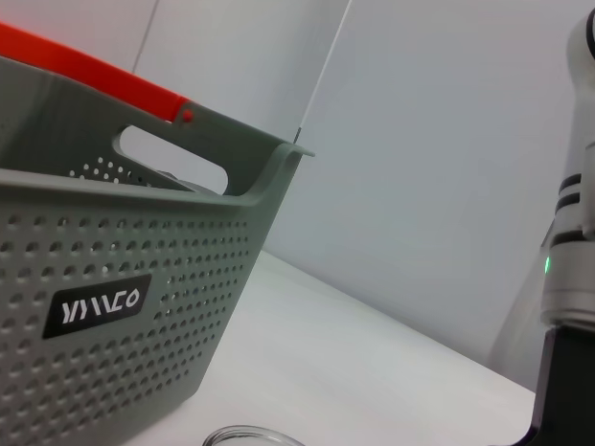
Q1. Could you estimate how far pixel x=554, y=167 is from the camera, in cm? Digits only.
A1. 80.1

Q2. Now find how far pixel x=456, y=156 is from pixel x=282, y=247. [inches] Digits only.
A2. 11.8

